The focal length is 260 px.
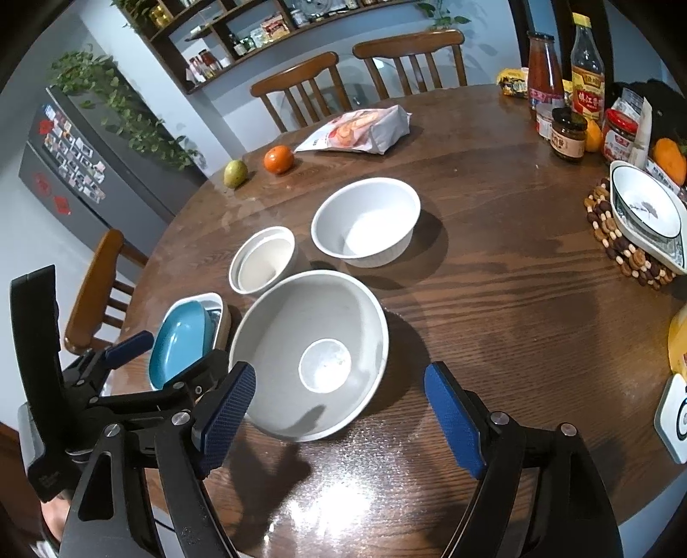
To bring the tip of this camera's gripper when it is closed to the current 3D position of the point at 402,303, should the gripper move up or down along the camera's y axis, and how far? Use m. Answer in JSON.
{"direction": "up", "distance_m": 0.027}

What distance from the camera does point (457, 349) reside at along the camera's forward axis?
205 millimetres

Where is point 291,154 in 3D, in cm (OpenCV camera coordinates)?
(-9.7, -27.1, 45.9)

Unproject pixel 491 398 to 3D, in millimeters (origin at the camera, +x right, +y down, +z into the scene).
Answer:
(119, 83, 173)

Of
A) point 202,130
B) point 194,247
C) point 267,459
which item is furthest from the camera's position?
point 202,130

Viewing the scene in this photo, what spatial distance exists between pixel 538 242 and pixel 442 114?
1.151 feet

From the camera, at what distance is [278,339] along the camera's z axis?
0.813 feet

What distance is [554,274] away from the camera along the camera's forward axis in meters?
0.196

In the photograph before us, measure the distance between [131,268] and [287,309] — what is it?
173.5 cm

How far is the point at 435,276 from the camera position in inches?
9.74

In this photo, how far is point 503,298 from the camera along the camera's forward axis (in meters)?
0.209

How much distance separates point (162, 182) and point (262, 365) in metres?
1.392

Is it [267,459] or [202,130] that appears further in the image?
[202,130]

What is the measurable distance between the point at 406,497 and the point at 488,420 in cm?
14.4

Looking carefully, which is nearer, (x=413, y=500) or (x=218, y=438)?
(x=218, y=438)

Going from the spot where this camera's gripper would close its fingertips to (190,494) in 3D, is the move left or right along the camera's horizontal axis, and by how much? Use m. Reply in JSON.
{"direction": "left", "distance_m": 0.039}

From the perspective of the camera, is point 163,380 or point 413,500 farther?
point 163,380

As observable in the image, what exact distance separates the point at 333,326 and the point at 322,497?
160 mm

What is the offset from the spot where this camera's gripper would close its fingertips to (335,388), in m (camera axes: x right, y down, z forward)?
(-0.006, 0.047, 0.094)

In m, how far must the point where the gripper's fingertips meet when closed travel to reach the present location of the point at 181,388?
0.088

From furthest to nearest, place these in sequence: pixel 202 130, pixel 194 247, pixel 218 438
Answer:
pixel 202 130, pixel 194 247, pixel 218 438

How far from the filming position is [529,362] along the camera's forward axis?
173 mm

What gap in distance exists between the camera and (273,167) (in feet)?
1.506

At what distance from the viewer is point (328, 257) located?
315mm

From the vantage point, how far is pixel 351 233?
0.311 metres

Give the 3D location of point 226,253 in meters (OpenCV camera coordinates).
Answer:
(-0.191, -0.068, 0.410)

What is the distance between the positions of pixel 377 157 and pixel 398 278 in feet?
0.805
